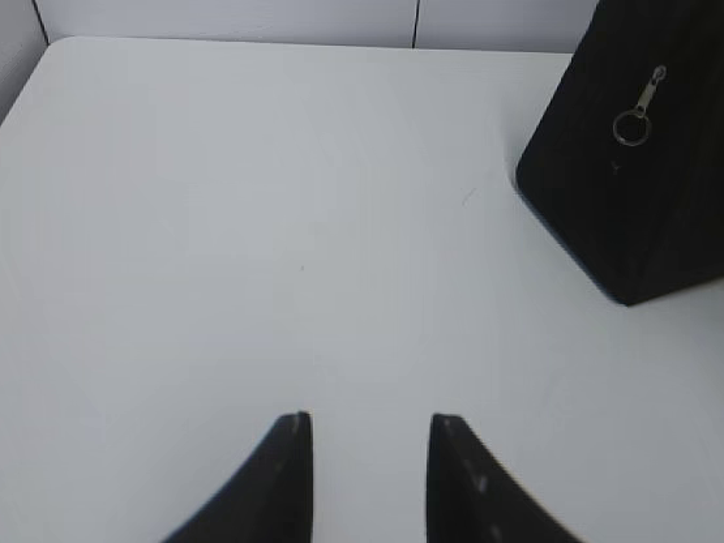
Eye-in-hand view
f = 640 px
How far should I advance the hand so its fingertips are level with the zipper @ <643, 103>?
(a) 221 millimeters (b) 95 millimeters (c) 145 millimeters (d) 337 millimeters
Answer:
d
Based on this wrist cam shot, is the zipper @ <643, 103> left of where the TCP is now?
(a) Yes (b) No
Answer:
b
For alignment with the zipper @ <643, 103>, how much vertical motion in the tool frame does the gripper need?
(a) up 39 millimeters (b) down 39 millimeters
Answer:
a
